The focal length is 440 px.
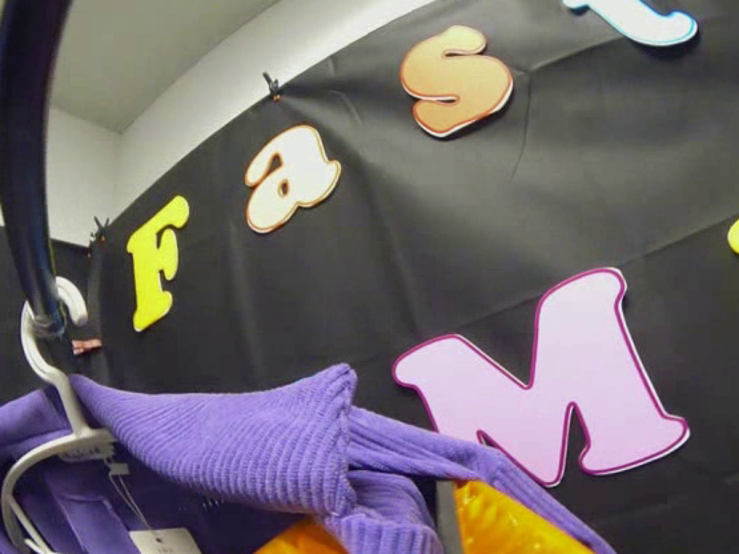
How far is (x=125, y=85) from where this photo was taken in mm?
1731

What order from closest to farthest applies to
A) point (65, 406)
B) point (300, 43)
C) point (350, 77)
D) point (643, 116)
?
point (65, 406)
point (643, 116)
point (350, 77)
point (300, 43)

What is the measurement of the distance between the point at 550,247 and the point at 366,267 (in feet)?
0.893

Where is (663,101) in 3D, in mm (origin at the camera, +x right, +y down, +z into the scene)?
(425, -295, 465)

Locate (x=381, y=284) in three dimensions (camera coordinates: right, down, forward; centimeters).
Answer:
(1.7, 1.2, 62.2)

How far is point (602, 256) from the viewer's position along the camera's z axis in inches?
18.54

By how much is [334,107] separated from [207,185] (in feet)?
1.181

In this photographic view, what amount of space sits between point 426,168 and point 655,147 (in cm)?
35.0

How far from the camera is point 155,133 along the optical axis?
1.760 metres

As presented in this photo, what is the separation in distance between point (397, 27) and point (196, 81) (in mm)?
1368

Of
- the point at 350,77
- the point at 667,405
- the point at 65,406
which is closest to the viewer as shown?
the point at 65,406

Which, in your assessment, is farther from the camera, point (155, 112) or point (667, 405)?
point (155, 112)

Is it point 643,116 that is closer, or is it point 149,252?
point 643,116

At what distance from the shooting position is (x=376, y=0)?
4.155 ft

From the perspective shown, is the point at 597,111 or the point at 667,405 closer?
the point at 667,405

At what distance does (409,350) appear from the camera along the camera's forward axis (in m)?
0.570

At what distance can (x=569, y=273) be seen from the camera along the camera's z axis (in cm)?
48.7

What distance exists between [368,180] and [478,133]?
0.200m

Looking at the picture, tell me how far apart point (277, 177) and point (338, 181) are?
156 mm

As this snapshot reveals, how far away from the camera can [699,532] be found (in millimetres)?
306

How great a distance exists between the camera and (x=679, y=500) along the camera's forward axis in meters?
0.337

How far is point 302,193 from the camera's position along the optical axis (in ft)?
2.479

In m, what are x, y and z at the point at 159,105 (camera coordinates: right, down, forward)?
(-1.125, -0.990, 1.861)
